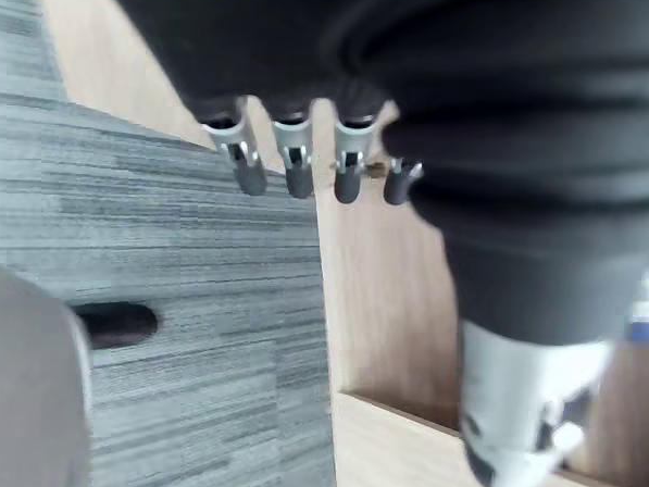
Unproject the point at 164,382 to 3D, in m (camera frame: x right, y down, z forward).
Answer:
(-0.257, 0.222, 0.523)

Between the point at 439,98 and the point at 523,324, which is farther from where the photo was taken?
the point at 523,324

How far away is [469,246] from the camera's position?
8.4cm

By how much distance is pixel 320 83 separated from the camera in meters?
0.065

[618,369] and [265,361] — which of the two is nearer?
[618,369]

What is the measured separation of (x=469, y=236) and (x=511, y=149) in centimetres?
2.4

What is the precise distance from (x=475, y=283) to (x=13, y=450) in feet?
0.655

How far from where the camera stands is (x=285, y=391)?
61.6cm

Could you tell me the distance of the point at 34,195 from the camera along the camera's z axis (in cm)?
48.4

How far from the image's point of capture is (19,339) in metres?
0.167

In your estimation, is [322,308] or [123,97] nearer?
[123,97]

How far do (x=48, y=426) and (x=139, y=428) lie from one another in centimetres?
42.0

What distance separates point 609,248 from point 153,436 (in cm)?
62.0

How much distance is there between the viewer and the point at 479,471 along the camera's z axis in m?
0.136

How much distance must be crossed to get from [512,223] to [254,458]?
0.648 m

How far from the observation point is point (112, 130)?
55.3 cm

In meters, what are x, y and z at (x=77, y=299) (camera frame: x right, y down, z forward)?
(-0.366, 0.083, 0.487)

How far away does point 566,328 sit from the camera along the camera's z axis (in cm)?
8.5

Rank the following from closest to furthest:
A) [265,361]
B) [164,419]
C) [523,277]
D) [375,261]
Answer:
1. [523,277]
2. [164,419]
3. [265,361]
4. [375,261]

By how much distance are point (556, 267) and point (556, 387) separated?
1.90 inches

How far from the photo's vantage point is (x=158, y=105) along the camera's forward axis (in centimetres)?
45.5

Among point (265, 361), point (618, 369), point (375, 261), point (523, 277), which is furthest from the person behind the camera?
point (375, 261)

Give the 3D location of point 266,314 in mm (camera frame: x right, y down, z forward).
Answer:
(-111, 136, 624)
